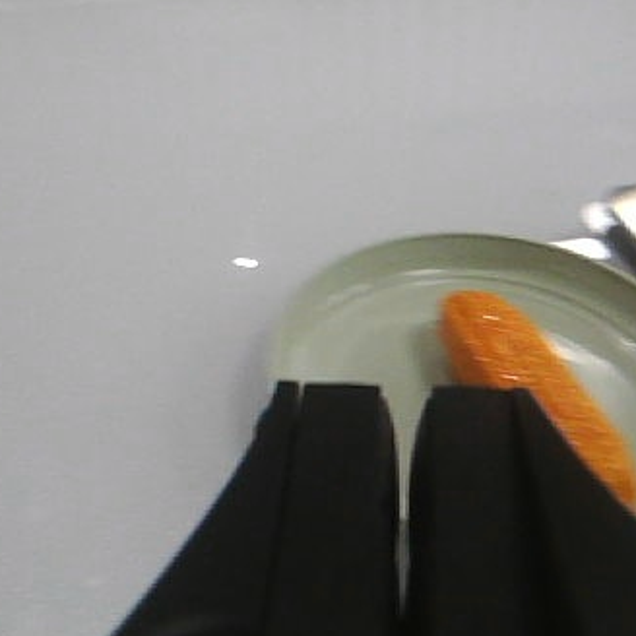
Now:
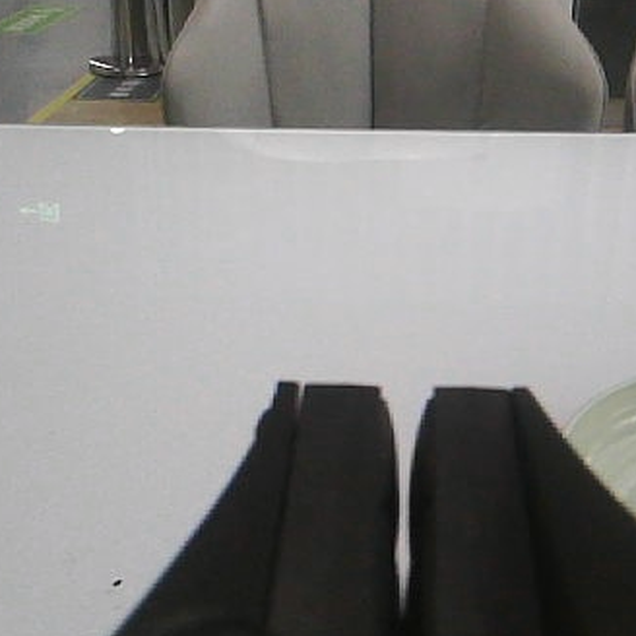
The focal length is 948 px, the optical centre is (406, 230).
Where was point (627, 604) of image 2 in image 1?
on the gripper
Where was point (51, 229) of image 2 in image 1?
out of view
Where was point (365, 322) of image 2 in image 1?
[75, 221]
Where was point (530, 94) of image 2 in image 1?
out of view
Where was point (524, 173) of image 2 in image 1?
[226, 31]
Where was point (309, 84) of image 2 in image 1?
out of view
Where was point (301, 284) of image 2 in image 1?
out of view
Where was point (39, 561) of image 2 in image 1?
out of view
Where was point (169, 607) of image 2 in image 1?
on the gripper
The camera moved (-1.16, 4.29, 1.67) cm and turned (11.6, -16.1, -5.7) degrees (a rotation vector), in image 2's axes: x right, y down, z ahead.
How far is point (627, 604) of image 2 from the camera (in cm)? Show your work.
Same point in image 1: it moves with the camera, so can't triangulate
Estimated depth ≈ 7.1 cm
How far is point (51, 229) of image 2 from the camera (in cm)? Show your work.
Same point in image 1: out of view, so can't triangulate
Estimated depth ≈ 65.1 cm
